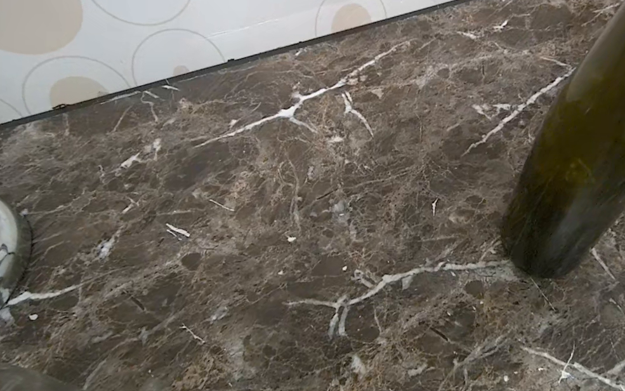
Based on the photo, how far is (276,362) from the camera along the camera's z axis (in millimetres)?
344

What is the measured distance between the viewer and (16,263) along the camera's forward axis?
1.377 feet

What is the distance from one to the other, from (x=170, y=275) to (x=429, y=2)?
0.472 metres

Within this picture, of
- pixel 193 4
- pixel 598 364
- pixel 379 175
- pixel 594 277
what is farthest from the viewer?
pixel 193 4

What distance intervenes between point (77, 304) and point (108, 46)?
10.81 inches

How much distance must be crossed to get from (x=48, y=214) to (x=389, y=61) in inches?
14.70

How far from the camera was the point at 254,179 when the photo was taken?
44.2cm

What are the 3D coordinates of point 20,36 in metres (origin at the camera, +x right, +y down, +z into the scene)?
(-0.284, -0.151, 0.505)

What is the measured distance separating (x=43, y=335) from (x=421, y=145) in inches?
14.00

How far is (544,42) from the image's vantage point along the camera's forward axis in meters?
0.494

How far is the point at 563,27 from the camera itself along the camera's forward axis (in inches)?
19.88

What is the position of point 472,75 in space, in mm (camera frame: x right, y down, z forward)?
(192, -134, 479)

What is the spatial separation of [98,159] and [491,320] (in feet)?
1.337

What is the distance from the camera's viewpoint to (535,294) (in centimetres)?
33.2

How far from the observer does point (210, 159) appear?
0.465 m

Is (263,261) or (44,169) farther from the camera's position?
(44,169)

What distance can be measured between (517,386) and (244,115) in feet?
1.200

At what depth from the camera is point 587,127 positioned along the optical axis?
0.720 ft

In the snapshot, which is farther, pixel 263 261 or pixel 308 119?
pixel 308 119

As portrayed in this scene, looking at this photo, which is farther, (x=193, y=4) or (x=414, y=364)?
(x=193, y=4)

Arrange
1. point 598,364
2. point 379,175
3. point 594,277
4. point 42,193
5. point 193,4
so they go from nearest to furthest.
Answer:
point 598,364, point 594,277, point 379,175, point 42,193, point 193,4

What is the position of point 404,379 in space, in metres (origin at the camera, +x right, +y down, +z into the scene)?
(0.071, 0.131, 0.319)

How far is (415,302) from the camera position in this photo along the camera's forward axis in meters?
0.348
